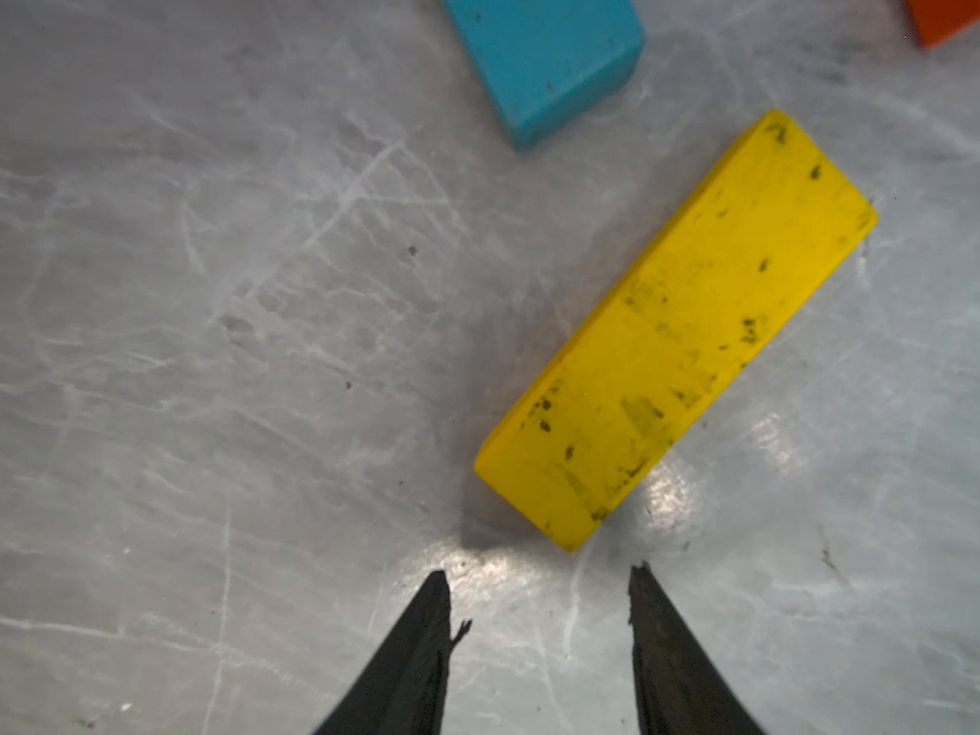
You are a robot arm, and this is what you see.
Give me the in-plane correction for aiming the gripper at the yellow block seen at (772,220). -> Right: 4.5 cm, up: 7.4 cm.
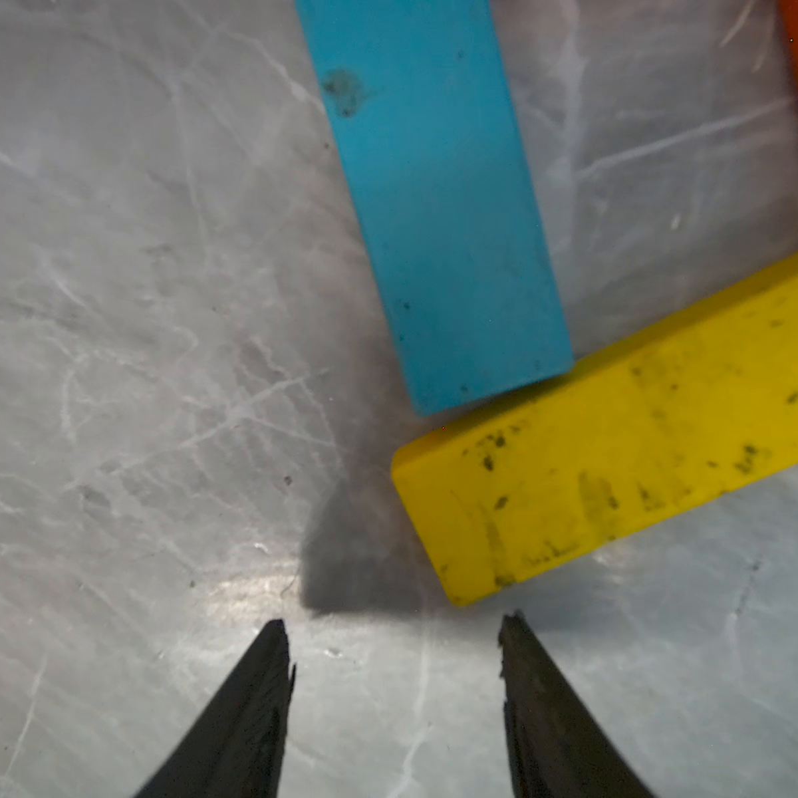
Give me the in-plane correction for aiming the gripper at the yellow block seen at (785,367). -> Right: 6.7 cm, up: 5.7 cm.
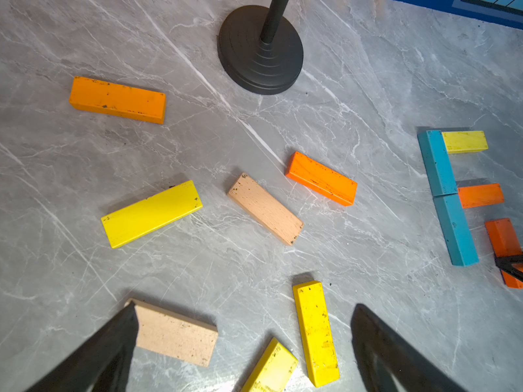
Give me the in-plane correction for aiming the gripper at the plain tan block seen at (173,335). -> Left: 6.6 cm, down: 11.0 cm.
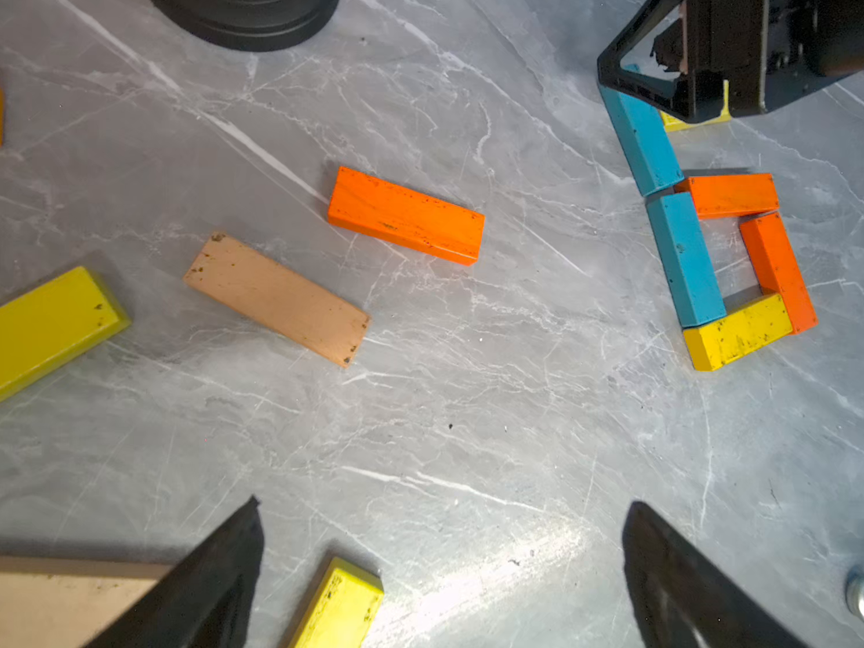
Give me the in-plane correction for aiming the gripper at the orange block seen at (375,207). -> Left: 4.0 cm, up: 3.4 cm.
